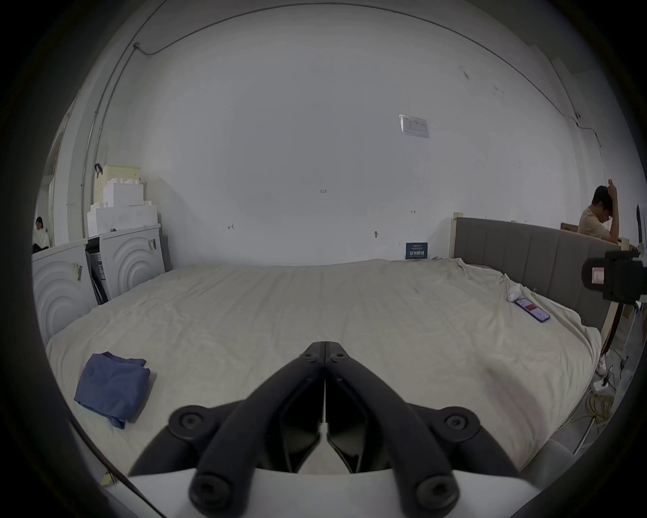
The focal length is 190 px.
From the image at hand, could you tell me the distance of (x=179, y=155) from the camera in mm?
1055

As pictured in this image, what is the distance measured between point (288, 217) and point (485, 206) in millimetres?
1562

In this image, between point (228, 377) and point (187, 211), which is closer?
point (228, 377)

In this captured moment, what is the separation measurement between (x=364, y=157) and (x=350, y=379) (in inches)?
50.53

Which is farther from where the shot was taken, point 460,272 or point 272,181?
point 272,181

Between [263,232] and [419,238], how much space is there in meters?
1.067

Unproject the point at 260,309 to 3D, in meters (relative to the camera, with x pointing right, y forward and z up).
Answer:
(-0.210, 0.602, -0.165)

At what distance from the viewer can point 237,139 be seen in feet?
3.465

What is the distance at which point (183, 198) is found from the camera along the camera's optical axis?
3.732 ft

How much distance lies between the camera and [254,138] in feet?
3.479

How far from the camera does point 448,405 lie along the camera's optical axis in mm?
226

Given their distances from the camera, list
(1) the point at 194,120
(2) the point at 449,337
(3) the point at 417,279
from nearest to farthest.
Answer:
(2) the point at 449,337, (3) the point at 417,279, (1) the point at 194,120

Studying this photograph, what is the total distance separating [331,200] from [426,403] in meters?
1.130

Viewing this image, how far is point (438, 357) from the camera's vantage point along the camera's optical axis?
1.148 ft

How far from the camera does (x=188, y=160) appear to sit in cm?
107.0

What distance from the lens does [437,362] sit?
13.30 inches

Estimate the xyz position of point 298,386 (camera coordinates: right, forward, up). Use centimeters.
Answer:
(-1.0, 6.7, -5.2)

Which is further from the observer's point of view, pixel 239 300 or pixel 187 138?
pixel 187 138

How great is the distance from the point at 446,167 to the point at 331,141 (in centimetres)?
85.4

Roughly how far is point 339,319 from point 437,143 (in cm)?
139.2

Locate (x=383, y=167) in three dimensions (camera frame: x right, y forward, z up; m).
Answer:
(0.390, 1.121, 0.607)

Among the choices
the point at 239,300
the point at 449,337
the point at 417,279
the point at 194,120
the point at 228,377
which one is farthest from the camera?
the point at 194,120

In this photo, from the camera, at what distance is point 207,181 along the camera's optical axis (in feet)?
3.672
